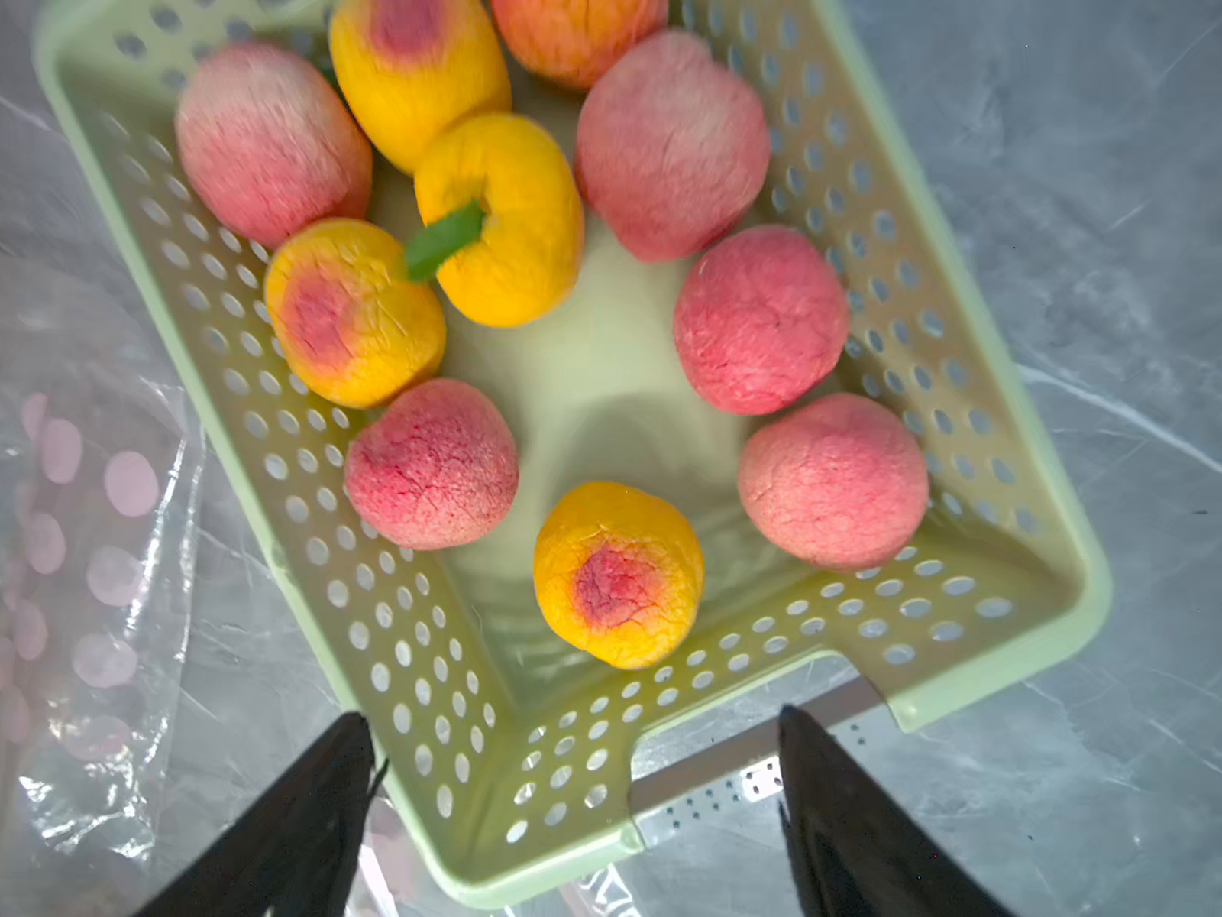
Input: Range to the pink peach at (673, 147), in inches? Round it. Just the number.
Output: 6
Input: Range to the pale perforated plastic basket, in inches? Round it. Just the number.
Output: 9
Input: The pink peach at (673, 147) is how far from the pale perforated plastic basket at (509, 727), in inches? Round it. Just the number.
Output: 9
